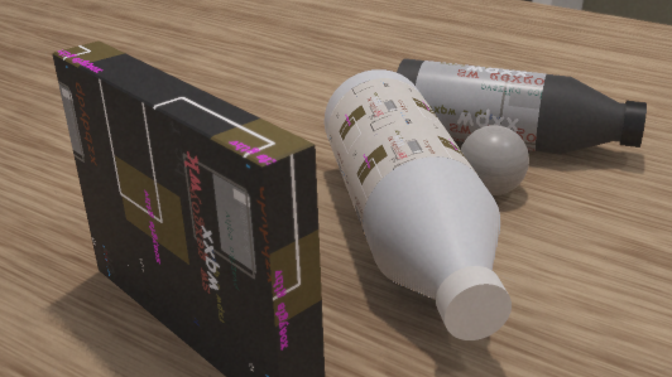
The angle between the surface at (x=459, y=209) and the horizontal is 28°.
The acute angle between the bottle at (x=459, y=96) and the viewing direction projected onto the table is 70°.
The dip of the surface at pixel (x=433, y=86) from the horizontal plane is 46°.
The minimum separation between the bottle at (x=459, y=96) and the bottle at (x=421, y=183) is 1.2 centimeters.
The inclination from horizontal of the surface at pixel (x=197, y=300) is 90°.
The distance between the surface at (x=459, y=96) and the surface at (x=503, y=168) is 7.8 centimeters.
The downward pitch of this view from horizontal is 30°.
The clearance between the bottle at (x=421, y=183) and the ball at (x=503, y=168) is 1.0 centimeters.
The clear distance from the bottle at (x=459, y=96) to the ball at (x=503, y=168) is 2.1 centimeters.
